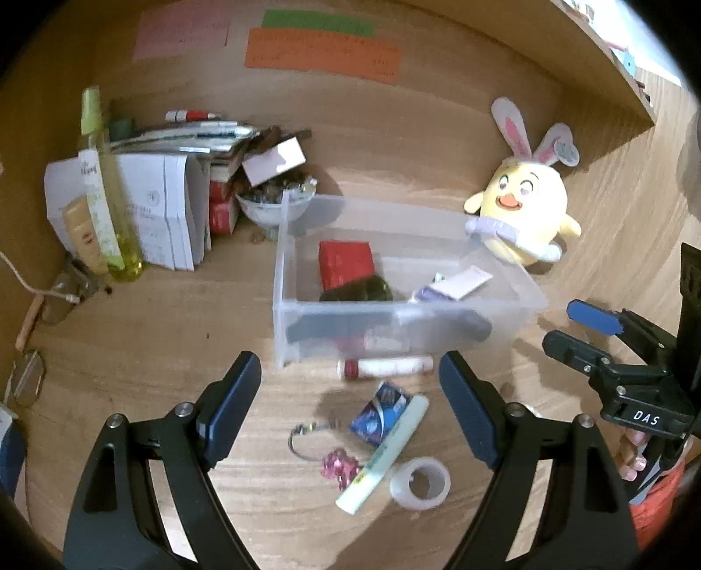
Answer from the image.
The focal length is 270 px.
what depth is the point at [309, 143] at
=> Estimated at 34.8 centimeters.
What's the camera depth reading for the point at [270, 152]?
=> It's about 28.2 centimeters away.
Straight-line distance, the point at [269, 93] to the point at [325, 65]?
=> Somewhere around 8.4 centimeters.
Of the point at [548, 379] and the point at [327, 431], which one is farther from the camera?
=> It's the point at [548, 379].
